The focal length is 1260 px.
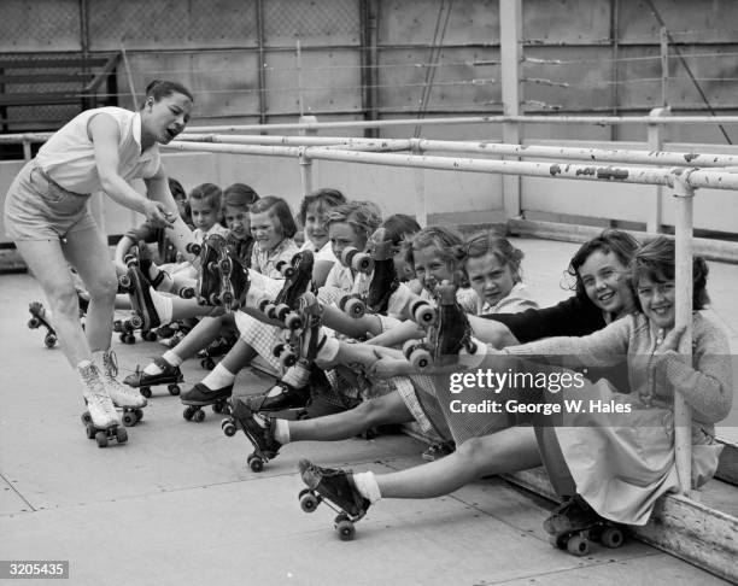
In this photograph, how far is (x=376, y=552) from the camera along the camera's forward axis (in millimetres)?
3572

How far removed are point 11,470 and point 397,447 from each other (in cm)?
141

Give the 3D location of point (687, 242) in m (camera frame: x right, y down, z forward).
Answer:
(0.86, -0.14, 3.41)

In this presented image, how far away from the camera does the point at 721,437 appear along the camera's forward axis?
4.06 metres

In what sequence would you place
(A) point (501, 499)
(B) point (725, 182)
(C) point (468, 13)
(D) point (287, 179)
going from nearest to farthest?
1. (B) point (725, 182)
2. (A) point (501, 499)
3. (D) point (287, 179)
4. (C) point (468, 13)

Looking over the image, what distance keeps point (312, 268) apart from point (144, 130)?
972 millimetres

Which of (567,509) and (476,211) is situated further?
(476,211)

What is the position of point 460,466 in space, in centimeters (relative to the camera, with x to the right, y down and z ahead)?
(27, 51, 376)

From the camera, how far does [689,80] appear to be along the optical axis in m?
18.5

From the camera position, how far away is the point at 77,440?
4.98 m

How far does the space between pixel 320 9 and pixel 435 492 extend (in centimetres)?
1374

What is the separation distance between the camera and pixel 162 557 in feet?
11.7

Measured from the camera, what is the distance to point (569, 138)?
57.7 feet

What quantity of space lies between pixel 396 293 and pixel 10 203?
1656 mm

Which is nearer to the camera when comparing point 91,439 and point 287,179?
point 91,439

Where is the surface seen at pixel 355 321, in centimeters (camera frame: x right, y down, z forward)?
(-5, 10, 446)

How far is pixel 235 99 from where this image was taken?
16.5 meters

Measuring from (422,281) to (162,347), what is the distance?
291 cm

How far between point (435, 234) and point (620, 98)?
14624 mm

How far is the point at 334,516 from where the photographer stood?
3889 mm

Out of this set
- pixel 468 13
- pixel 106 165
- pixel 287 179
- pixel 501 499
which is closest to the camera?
pixel 501 499

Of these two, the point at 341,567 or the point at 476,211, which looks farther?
the point at 476,211

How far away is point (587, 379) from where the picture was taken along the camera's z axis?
3.64 metres
